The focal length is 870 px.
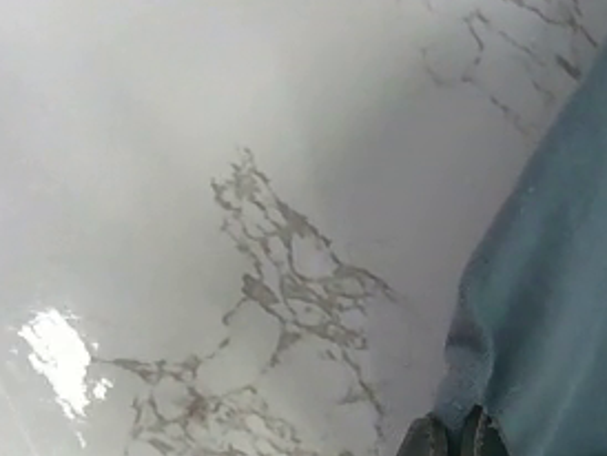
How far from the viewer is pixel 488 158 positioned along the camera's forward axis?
207 mm

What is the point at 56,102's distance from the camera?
19.3 centimetres

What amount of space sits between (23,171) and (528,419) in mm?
118

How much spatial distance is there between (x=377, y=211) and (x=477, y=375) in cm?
5.5

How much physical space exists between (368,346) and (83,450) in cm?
6.8

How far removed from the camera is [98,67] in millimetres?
193

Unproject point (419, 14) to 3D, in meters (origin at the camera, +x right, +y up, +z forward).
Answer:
(0.027, 0.048, 0.201)

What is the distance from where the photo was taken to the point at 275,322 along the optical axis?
204 mm

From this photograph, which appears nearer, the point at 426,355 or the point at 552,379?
the point at 552,379

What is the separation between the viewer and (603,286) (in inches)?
7.52

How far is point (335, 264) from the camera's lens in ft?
0.67

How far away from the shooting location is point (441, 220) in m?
0.21

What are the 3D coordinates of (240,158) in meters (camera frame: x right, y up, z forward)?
(-0.013, 0.015, 0.199)

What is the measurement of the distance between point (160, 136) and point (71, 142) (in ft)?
0.06

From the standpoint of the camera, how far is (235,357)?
20.4 cm

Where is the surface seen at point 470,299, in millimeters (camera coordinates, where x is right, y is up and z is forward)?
(33, -14, 167)

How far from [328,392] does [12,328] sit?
70 millimetres

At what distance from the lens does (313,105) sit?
0.20 m

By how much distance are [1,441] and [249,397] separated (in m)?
0.05
